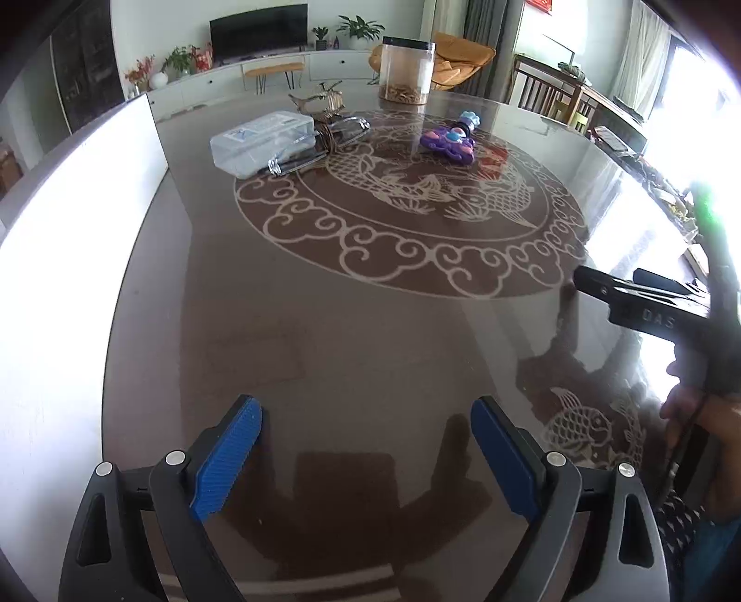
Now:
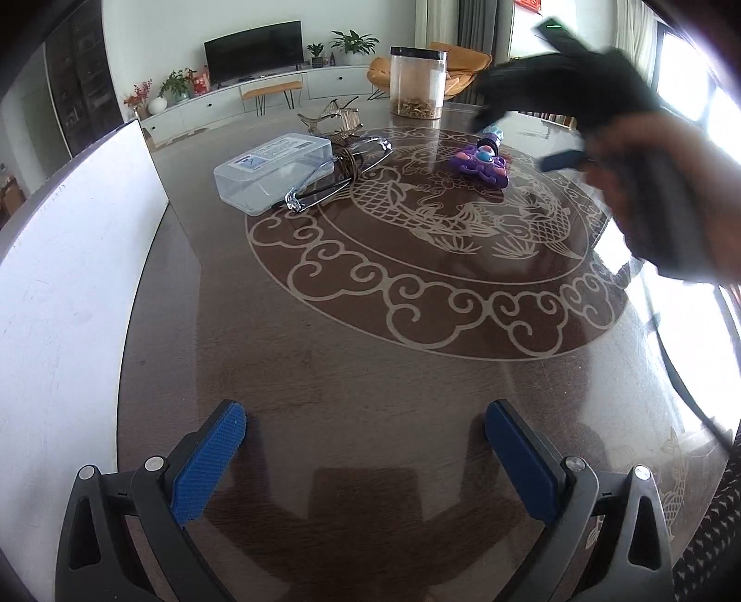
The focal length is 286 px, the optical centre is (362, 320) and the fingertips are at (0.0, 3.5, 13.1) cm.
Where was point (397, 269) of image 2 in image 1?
[355, 221]
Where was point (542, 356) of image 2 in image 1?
[478, 297]
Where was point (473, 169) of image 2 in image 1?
[441, 147]
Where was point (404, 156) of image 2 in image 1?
[381, 134]
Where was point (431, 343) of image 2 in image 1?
[375, 277]
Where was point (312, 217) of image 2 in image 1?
[291, 181]
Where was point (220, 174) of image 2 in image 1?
[215, 143]
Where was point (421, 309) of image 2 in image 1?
[370, 251]
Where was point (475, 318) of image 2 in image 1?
[417, 262]
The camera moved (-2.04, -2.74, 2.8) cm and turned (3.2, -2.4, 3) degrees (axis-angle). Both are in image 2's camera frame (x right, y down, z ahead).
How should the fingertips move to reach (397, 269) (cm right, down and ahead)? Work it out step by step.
Match in image 1: (355, 221)
Lens distortion: small
Without the rotation = (355, 221) rotated by (-3.2, 2.4, -3) degrees = (362, 239)
Shift in x = 362 − 397 = -35 px
Pixels from centre = 362 − 362 = 0 px
Depth = (focal length × move right − pixels from centre × move ahead) / shift = (286 × (-2.04) − 0 × 2.8) / (-35) = (-583.44 − 0) / (-35) = -583.44 / (-35) = 16.7 cm
Right of the camera = (x − centre x) × depth / focal length = (397 − 362) × 16.7 / 286 = 2.0 cm
Down from the camera = (y − centre y) × depth / focal length = (269 − 320) × 16.7 / 286 = -3.0 cm
Offset = (right, down, depth) − fingertips = (2.0, -3.0, 16.7) − (0.0, 3.5, 13.1) = (2.0, -6.5, 3.6) cm
Between the fingers? no
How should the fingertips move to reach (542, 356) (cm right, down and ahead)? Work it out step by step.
Match in image 1: (478, 297)
Lens distortion: too large to triangulate
Depth ≈ 13.0 cm
Right of the camera ≈ 9.6 cm
Down from the camera ≈ 1.9 cm
Offset = (right, down, depth) − fingertips = (9.6, 1.9, 13.0) − (0.0, 3.5, 13.1) = (9.6, -1.6, -0.1) cm
Between the fingers? no
